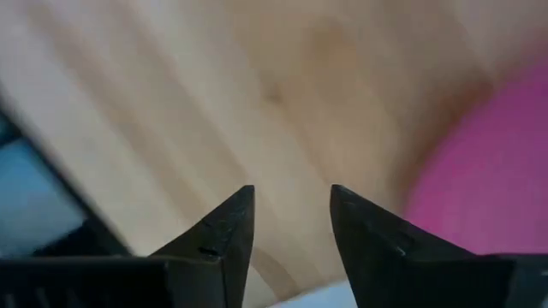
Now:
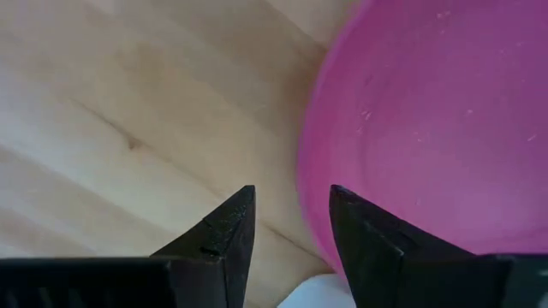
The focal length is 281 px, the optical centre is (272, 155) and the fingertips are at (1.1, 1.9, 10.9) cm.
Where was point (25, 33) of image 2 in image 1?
out of view
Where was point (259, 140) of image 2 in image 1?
[385, 135]
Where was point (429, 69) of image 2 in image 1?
out of view
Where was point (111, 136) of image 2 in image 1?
[258, 84]
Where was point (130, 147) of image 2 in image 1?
[269, 98]
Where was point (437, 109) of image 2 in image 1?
out of view
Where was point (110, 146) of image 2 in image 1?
[253, 93]
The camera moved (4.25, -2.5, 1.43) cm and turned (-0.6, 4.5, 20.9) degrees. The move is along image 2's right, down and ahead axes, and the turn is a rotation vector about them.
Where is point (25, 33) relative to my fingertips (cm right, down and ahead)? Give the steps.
Same point in image 1: out of view, so can't triangulate
Depth ≈ 12.2 cm
Right of the camera ≈ -10.9 cm
Down from the camera ≈ -5.4 cm
From the fingertips = (right, down, depth) - fingertips = (-10.9, -5.4, 12.2) - (1.1, 1.9, 10.9) = (-12.0, -7.3, 1.3) cm
Between the fingers? no
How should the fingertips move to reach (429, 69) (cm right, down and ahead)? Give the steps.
Same point in image 1: out of view, so can't triangulate
Depth ≈ 12.1 cm
Right of the camera = (x - centre x) * depth / focal length = (429 - 272) * 12.1 / 281 = 6.8 cm
Down from the camera = (y - centre y) * depth / focal length = (69 - 155) * 12.1 / 281 = -3.7 cm
From the fingertips = (right, down, depth) - fingertips = (6.8, -3.7, 12.1) - (1.1, 1.9, 10.9) = (5.7, -5.6, 1.2) cm
Between the fingers? no
